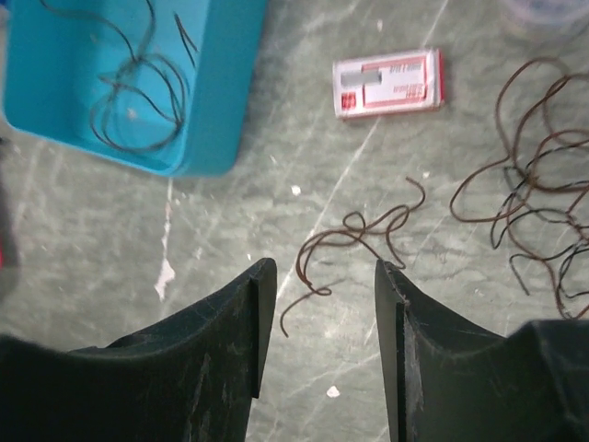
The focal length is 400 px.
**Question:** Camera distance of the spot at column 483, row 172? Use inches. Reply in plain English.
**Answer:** In this image, the depth of the spot at column 483, row 172 is roughly 10 inches.

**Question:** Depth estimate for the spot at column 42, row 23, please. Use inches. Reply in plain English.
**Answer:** Looking through the camera, the spot at column 42, row 23 is about 14 inches away.

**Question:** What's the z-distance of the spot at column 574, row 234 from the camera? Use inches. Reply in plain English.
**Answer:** The photo places the spot at column 574, row 234 at a depth of 9 inches.

